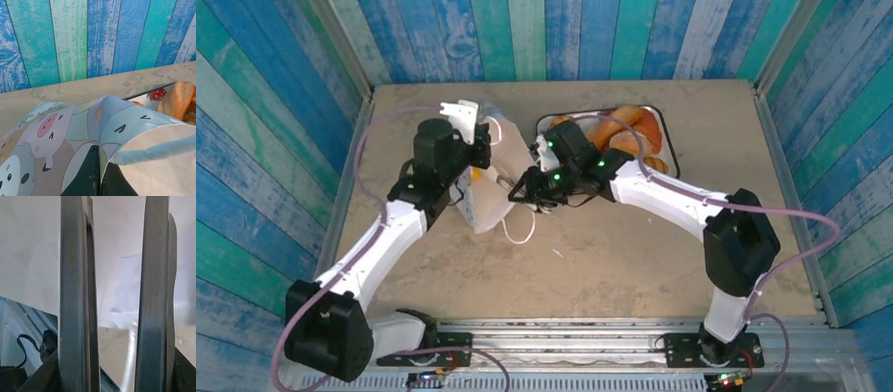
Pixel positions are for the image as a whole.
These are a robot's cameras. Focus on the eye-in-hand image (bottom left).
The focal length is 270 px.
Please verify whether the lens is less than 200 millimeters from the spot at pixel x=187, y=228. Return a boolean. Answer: False
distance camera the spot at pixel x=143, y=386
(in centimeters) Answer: Around 7.2 centimeters
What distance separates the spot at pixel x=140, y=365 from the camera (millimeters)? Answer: Around 76 millimeters
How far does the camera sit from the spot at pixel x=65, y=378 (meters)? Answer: Around 0.078 meters
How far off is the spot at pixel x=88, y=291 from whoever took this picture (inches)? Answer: Around 3.4 inches
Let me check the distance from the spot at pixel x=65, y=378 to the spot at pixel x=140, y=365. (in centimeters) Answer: Around 2.1 centimeters
